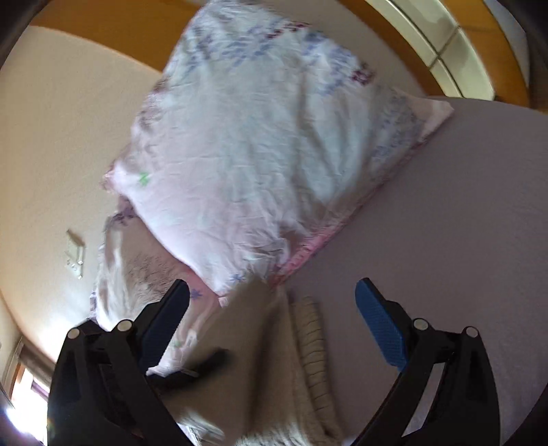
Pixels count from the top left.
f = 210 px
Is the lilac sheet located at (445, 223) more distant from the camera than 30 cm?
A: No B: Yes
A
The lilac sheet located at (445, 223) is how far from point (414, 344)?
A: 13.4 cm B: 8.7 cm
A
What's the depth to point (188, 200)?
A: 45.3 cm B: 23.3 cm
B
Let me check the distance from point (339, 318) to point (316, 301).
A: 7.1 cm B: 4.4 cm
B
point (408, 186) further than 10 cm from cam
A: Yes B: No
A
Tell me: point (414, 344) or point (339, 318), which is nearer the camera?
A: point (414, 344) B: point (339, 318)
A
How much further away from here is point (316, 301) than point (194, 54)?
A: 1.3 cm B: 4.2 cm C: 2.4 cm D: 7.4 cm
D
